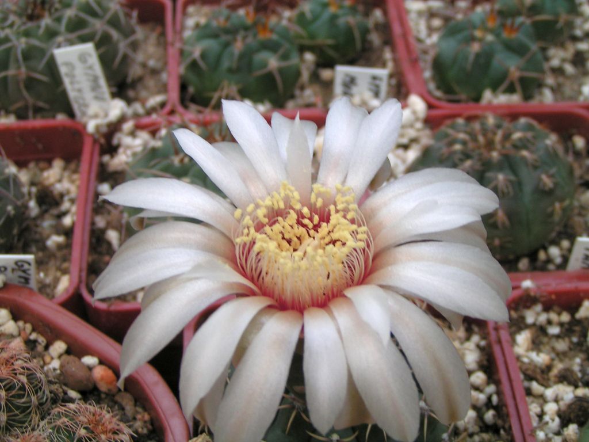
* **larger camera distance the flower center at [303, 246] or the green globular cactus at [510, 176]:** the green globular cactus
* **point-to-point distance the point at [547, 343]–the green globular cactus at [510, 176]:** 43 millimetres
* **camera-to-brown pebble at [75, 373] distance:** 234 millimetres
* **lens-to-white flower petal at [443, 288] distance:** 186 millimetres
